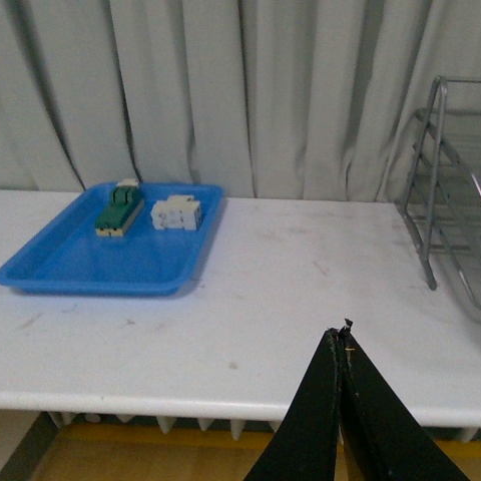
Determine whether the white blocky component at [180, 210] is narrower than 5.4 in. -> Yes
